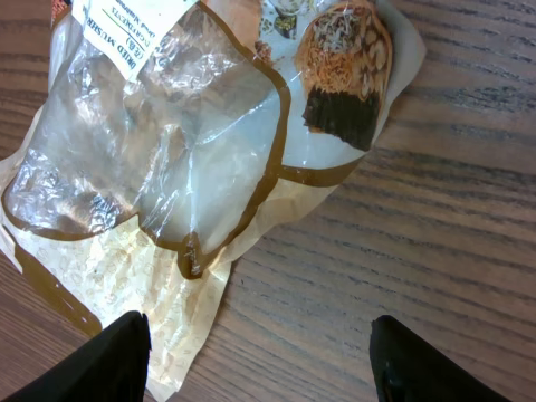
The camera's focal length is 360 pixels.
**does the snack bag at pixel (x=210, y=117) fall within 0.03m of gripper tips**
No

